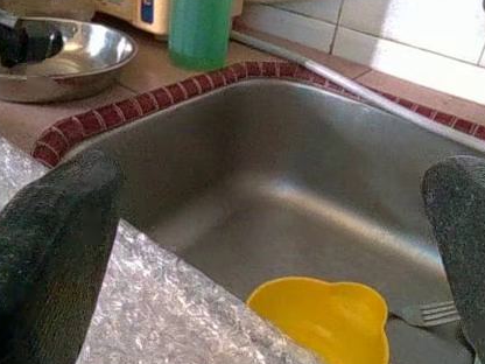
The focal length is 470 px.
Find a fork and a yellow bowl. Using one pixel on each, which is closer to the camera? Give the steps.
Fork: at (424, 320), depth ≈ 41.0 cm
Yellow bowl: at (337, 320), depth ≈ 36.6 cm
Depths: 36.6 < 41.0
Closer to the camera: yellow bowl
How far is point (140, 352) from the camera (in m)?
0.165
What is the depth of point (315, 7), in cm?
56.3
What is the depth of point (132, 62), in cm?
45.4
